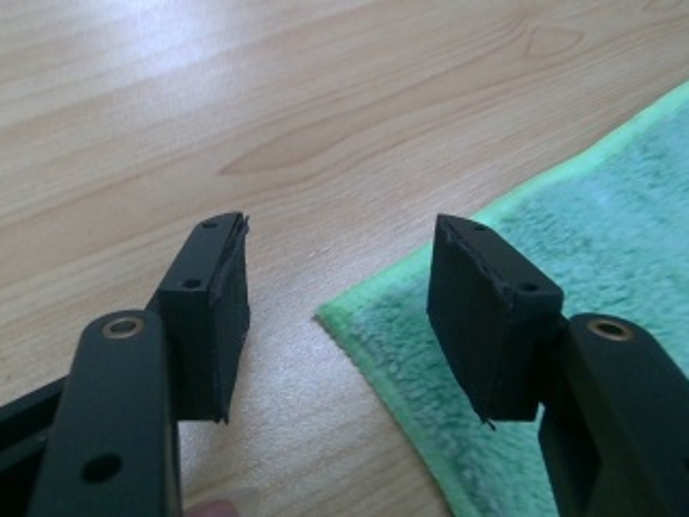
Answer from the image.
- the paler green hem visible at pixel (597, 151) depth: 0.158 m.
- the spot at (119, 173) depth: 0.132 m.
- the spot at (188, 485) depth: 0.097 m.
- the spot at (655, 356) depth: 0.069 m.
